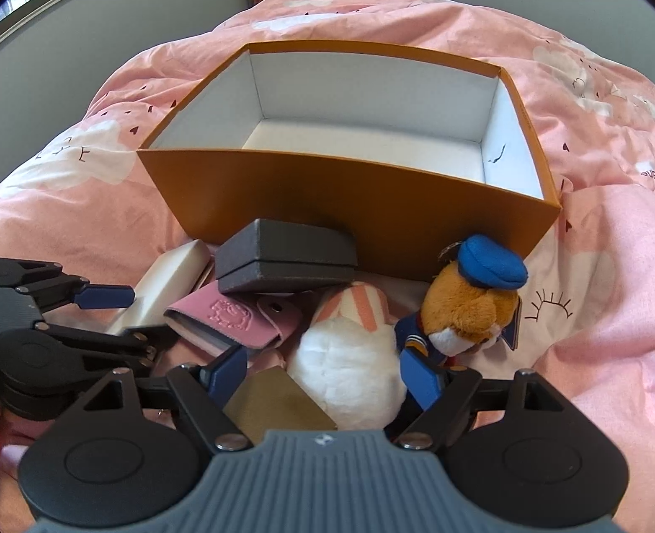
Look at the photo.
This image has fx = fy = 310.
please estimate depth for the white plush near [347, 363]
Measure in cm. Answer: 18.0 centimeters
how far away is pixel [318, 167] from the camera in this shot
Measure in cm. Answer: 17.7 centimeters
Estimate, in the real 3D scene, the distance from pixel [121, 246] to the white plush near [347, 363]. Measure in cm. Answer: 24.1 centimeters
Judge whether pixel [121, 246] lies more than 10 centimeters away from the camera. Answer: yes
